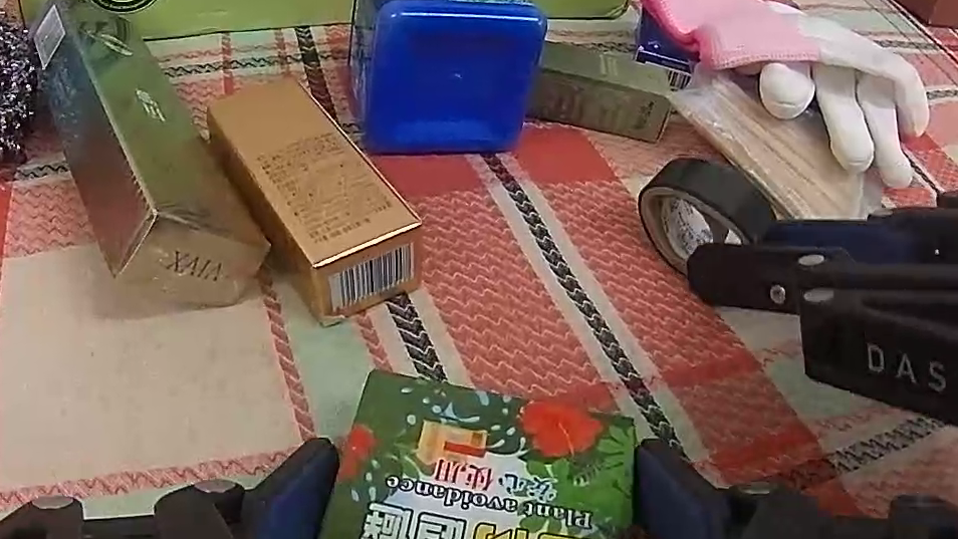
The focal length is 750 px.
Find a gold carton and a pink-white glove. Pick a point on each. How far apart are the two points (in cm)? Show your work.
Gold carton: at (316, 196), depth ≈ 19.0 cm
Pink-white glove: at (808, 75), depth ≈ 28.1 cm
Difference in the image plane ≈ 18.8 cm
Depth difference = 28.1 - 19.0 = 9.1 cm
Straight-line distance = sqrt(difference in the image plane^2 + depth difference^2) = sqrt(18.8^2 + 9.1^2) = 20.9 cm
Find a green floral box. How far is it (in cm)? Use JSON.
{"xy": [477, 537], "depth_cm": 13.4}
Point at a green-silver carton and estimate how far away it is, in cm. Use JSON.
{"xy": [136, 156], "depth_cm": 17.4}
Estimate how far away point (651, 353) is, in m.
0.201
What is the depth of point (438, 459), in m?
0.145
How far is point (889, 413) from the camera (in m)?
0.196
